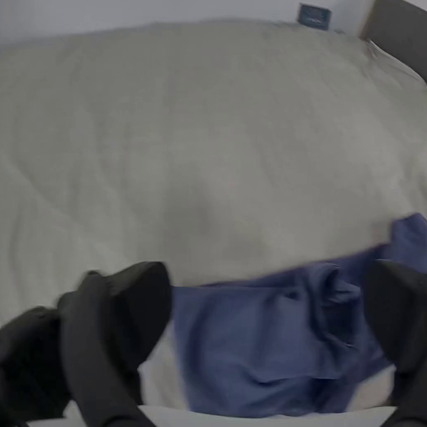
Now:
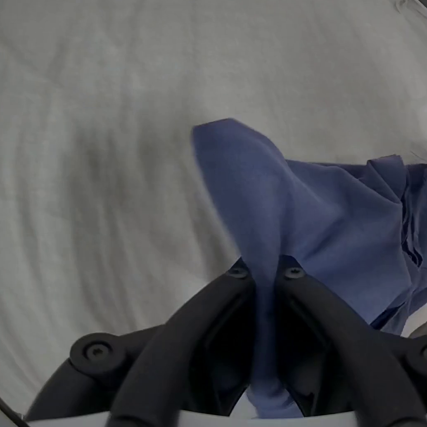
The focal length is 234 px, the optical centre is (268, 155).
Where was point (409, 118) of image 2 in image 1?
[372, 198]
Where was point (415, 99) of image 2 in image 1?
[379, 174]
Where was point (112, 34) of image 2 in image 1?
[111, 177]
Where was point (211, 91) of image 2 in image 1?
[186, 221]
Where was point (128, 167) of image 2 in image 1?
hidden
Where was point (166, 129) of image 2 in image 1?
[157, 255]
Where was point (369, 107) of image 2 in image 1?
[325, 202]
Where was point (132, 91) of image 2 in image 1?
[131, 227]
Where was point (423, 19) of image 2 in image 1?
[395, 73]
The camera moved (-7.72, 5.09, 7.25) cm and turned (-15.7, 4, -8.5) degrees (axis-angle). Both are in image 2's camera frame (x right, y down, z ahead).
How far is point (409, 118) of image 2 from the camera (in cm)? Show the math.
Match in image 1: (372, 198)
Lens distortion: too large to triangulate
Depth by eye ≈ 32.6 cm
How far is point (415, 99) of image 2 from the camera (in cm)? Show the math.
Match in image 1: (379, 174)
Lens distortion: too large to triangulate
Depth by eye ≈ 36.0 cm
